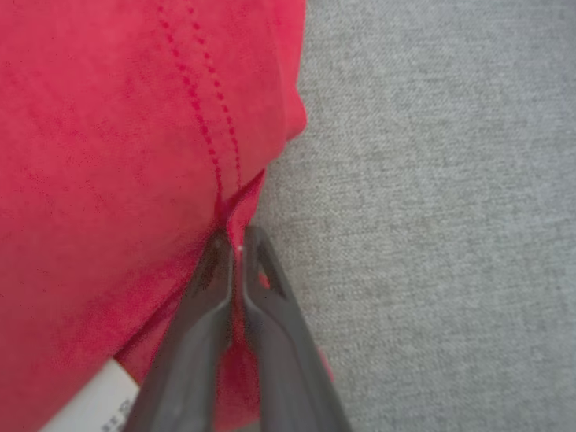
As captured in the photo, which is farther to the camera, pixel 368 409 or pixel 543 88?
pixel 543 88

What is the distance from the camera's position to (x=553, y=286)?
0.109m

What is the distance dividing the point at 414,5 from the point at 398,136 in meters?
0.046

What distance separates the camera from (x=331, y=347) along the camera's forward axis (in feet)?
0.322

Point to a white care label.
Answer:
(78, 426)

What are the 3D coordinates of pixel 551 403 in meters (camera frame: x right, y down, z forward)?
(0.069, 0.049, 0.102)

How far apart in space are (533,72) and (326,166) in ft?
0.241

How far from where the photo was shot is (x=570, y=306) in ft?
0.356

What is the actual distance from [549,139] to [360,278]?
0.236 feet

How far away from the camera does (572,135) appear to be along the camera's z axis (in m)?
0.121

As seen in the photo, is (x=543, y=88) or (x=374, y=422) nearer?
(x=374, y=422)

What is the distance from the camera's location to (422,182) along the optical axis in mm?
111

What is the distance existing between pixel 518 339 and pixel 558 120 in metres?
0.067

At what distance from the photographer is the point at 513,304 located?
106mm

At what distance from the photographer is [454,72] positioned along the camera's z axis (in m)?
0.121

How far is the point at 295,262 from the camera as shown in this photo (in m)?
0.101

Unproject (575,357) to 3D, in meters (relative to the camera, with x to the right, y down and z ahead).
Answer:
(0.077, 0.038, 0.106)
